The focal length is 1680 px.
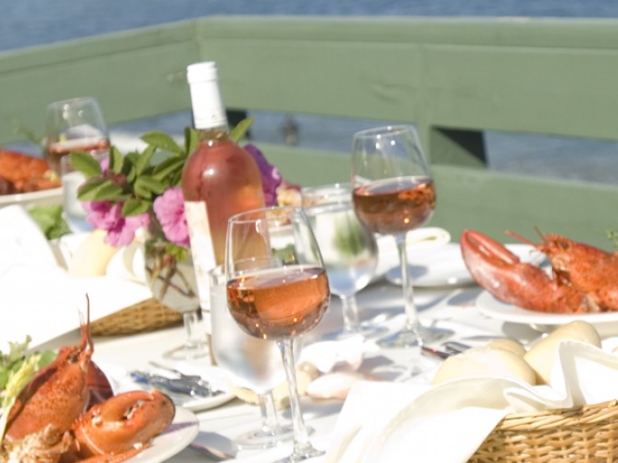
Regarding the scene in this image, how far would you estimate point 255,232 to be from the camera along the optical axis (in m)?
1.50

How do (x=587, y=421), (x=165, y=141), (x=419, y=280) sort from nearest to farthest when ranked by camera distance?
(x=587, y=421) < (x=165, y=141) < (x=419, y=280)

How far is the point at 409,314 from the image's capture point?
1.96 metres

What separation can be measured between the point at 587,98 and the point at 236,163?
2030mm

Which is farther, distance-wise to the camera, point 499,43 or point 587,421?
point 499,43

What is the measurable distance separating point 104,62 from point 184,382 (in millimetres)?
3236

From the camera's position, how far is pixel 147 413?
1460 millimetres

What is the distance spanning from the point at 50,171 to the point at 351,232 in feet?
4.00

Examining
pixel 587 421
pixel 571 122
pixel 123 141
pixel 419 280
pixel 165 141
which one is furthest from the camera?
pixel 123 141

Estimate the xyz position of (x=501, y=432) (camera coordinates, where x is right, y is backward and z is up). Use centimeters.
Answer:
(15, -131, -16)

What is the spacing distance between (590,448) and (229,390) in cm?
51

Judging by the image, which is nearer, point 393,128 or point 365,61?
point 393,128

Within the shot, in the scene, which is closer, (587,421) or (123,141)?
(587,421)

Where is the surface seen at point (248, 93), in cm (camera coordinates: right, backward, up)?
(-17, -495, 40)

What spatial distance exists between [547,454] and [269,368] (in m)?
0.30

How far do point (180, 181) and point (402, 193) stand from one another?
255mm

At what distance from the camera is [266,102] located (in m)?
4.84

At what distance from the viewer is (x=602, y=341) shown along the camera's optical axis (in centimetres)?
163

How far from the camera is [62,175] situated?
2.33 meters

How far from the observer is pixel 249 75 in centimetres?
493

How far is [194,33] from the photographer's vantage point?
16.7 feet

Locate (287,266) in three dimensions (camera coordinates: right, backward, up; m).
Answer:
(-0.02, -1.47, -0.03)

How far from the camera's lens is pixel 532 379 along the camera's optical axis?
1386 millimetres
